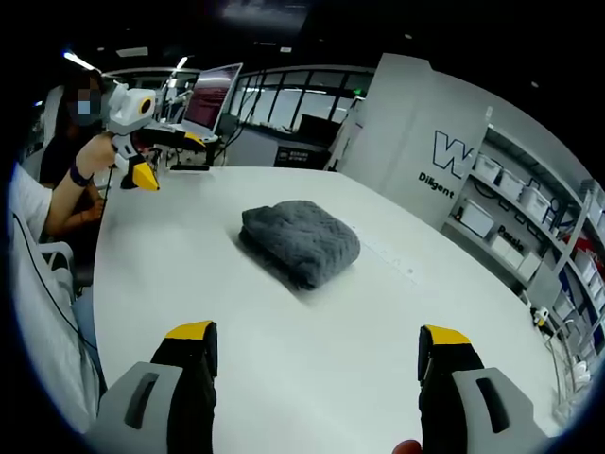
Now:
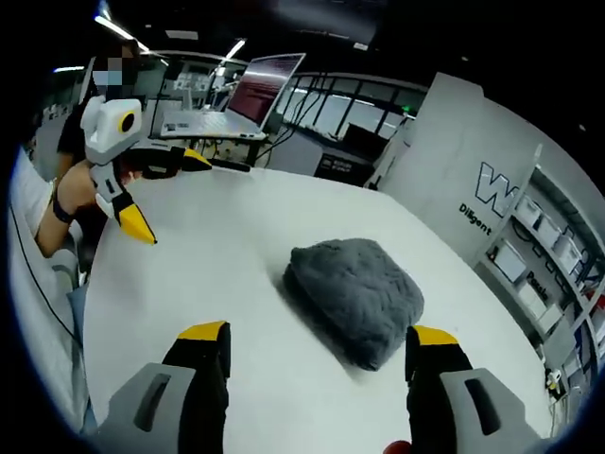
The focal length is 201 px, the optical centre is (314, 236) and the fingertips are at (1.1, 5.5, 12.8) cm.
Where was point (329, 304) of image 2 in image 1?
[271, 243]
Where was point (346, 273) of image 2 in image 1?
[284, 223]
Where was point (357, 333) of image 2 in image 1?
[292, 258]
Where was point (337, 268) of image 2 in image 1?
[276, 220]
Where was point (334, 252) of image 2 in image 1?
[273, 209]
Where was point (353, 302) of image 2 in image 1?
[287, 238]
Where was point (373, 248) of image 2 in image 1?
[310, 206]
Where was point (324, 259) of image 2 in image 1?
[265, 214]
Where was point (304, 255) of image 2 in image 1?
[250, 213]
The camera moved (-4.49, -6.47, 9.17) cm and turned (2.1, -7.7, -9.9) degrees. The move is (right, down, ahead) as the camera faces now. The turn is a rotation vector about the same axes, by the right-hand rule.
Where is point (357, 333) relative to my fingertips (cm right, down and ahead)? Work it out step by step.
In image 1: (292, 258)
Lens distortion: too large to triangulate
Depth ≈ 19.9 cm
Right of the camera ≈ 4.7 cm
Down from the camera ≈ 10.7 cm
Offset = (right, down, depth) − fingertips = (4.7, 10.7, 19.9) − (1.1, 5.5, 12.8) = (3.6, 5.2, 7.1) cm
Between the fingers? no
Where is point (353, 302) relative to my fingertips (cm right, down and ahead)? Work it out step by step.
In image 1: (287, 238)
Lens distortion: small
Without the rotation = (287, 238) rotated by (-2.1, 7.7, 9.9) degrees = (313, 243)
Shift in y = 243 − 302 = -59 px
Pixels from centre = 243 − 236 = 7 px
Depth = (focal length × move down − pixels from centre × move ahead) / shift = (201 × (-6.47) − 7 × 9.17) / (-59) = (-1300.47 − 64.19) / (-59) = -1364.66 / (-59) = 23.1 cm
Right of the camera ≈ 4.6 cm
Down from the camera ≈ 8.0 cm
Offset = (right, down, depth) − fingertips = (4.6, 8.0, 23.1) − (1.1, 5.5, 12.8) = (3.5, 2.5, 10.3) cm
Between the fingers? no
